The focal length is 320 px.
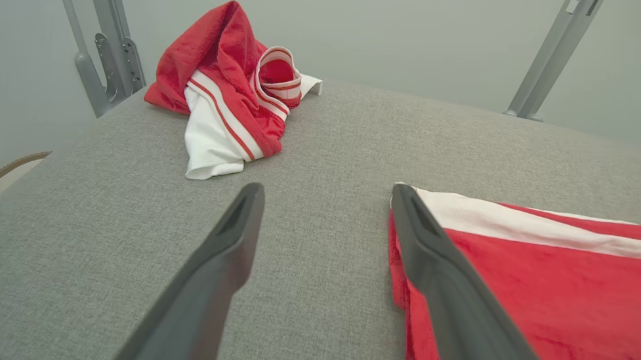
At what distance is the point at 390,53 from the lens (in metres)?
0.680

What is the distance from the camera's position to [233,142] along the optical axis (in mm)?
262

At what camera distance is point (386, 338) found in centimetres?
19.2

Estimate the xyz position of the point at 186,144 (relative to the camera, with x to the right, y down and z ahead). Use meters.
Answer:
(-0.114, -0.030, 0.270)

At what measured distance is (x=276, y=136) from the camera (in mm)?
302

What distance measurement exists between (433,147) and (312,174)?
0.138 m

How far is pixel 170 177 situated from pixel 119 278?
9.2 centimetres

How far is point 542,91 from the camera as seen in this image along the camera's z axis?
2.227 ft

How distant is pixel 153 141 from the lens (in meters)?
0.299

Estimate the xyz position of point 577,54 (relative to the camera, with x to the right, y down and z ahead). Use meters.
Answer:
(0.513, -0.251, 0.622)

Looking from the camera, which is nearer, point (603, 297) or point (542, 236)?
point (603, 297)

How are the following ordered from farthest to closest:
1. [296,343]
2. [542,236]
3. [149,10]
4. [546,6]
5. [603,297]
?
1. [149,10]
2. [546,6]
3. [542,236]
4. [603,297]
5. [296,343]

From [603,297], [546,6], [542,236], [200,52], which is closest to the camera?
[603,297]

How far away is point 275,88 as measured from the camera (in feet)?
1.061

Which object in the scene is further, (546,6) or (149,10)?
(149,10)

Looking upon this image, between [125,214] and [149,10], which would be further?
[149,10]

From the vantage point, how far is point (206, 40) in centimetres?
28.6

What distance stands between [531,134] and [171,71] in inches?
16.37

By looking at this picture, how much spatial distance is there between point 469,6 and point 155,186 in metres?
0.636

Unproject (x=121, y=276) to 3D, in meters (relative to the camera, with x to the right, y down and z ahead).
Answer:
(-0.128, 0.062, 0.201)

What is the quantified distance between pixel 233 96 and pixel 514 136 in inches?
12.63

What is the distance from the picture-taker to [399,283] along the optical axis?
0.213 meters

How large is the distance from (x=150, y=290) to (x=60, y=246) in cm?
7.7
